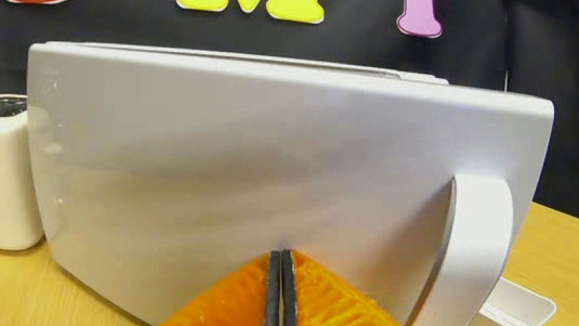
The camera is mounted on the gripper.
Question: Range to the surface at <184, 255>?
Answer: Maybe 18.6 cm.

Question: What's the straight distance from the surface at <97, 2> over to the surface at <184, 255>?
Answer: Best guess: 62.0 cm.

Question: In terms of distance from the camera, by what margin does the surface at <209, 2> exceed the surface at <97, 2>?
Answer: It's 8.8 cm deeper.

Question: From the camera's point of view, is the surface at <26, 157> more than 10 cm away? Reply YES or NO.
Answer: YES.

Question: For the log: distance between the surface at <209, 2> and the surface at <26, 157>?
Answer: The distance is about 52.0 cm.

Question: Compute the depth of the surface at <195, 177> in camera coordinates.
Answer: Around 16.6 cm.

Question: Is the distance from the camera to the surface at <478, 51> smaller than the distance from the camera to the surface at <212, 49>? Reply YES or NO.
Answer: NO.

